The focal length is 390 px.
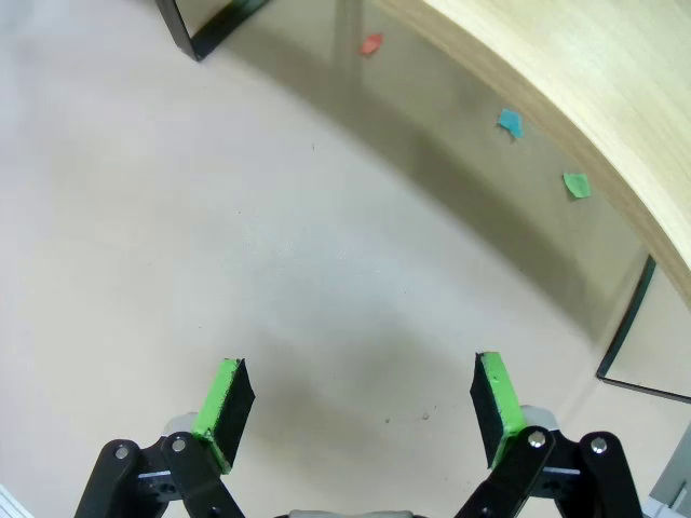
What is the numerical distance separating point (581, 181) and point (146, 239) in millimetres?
326

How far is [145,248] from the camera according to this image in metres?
0.23

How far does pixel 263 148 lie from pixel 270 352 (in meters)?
0.13

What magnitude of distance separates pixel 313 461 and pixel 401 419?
0.07 m

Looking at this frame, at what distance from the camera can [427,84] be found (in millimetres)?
259

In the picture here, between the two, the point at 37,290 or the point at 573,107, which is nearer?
the point at 573,107

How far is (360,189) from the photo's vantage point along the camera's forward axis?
249mm

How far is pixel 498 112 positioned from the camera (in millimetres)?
264

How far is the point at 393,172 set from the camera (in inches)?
9.93

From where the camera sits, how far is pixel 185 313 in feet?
0.77

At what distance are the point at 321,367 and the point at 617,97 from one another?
215mm

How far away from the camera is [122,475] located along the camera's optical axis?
79 millimetres

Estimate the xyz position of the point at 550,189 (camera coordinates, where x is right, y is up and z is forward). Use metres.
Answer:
(0.155, 0.059, 0.265)

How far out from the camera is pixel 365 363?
0.24m

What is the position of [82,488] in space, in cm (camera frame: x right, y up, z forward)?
(-20.5, -17.3, 21.8)

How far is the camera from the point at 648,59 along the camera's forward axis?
104 mm

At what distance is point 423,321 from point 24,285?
29.5cm

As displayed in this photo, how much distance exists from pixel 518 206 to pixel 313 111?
160 millimetres

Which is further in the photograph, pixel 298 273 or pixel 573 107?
pixel 298 273

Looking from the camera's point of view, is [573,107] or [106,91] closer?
[573,107]

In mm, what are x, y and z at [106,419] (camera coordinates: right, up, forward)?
(-169, -108, 224)
